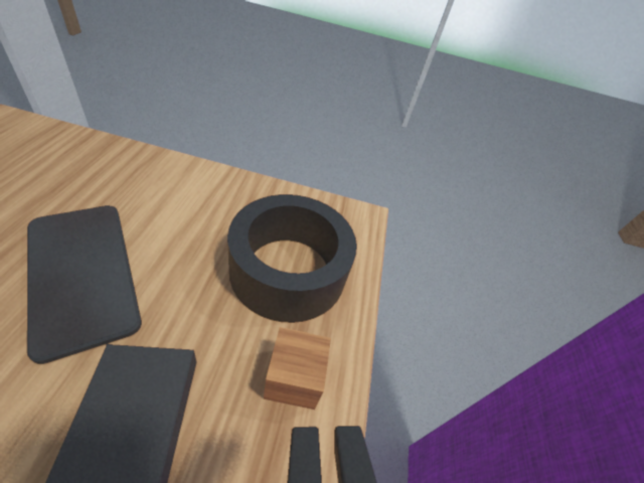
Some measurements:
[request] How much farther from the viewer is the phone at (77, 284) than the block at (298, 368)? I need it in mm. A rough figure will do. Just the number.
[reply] 44
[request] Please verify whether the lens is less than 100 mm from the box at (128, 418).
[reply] No
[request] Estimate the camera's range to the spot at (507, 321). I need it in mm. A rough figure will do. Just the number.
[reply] 1443
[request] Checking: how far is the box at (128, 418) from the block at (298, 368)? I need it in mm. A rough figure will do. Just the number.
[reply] 103
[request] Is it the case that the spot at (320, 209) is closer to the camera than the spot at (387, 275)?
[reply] Yes
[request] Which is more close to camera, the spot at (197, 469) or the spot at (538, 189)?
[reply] spot at (197, 469)
